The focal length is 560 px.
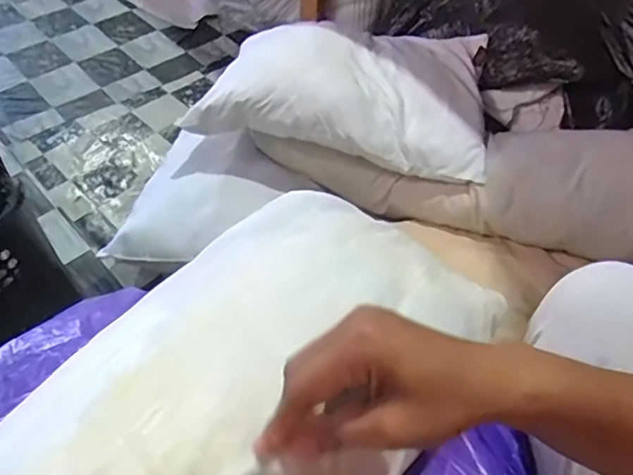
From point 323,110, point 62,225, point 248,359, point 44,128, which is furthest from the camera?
point 44,128

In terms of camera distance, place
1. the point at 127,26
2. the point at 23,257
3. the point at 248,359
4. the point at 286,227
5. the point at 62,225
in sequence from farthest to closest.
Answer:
the point at 127,26
the point at 62,225
the point at 23,257
the point at 286,227
the point at 248,359

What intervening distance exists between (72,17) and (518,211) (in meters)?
1.664

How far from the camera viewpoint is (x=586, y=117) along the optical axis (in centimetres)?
122.2

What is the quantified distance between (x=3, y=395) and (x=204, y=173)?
0.777 meters

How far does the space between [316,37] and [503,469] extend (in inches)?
34.95

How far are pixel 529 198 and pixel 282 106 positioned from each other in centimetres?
49.5

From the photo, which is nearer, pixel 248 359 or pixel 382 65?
pixel 248 359

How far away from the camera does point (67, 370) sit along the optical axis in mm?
359

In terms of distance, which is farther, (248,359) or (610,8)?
(610,8)

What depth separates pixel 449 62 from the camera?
122.2 cm

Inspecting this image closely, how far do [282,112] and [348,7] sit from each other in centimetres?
58.9

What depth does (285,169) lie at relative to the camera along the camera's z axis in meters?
1.260

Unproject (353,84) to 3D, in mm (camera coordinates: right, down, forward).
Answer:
(73, -300, 1095)

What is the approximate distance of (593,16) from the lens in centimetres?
119.5

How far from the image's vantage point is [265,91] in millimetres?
1067

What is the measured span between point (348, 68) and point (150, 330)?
0.851 meters

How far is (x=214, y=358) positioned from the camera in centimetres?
36.1

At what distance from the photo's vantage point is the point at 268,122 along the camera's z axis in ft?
3.613

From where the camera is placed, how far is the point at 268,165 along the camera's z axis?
1.256 metres

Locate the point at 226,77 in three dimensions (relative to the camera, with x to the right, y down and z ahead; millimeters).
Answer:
(-175, -313, 1085)

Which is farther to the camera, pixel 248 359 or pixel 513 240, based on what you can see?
pixel 513 240

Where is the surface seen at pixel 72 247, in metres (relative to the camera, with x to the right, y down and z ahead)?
(-0.525, 0.022, 1.200)
